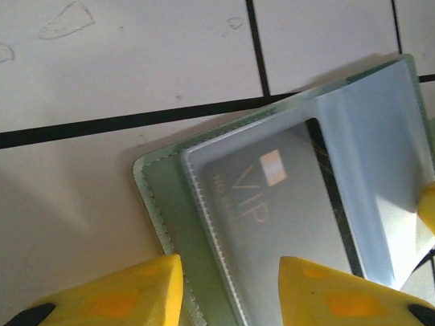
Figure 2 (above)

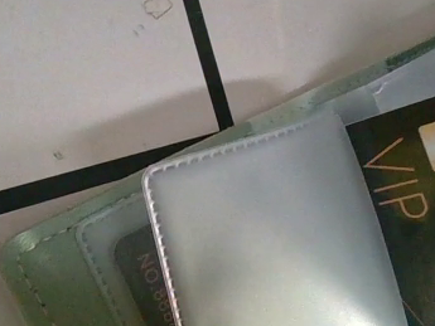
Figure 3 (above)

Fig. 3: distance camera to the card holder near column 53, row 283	0.086 m.
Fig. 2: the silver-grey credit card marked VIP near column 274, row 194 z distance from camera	0.109 m.
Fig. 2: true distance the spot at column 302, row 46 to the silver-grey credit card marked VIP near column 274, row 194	0.066 m.
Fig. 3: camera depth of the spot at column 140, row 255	0.089 m.
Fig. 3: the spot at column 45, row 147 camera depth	0.090 m.
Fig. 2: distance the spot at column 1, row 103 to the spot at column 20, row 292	0.047 m.
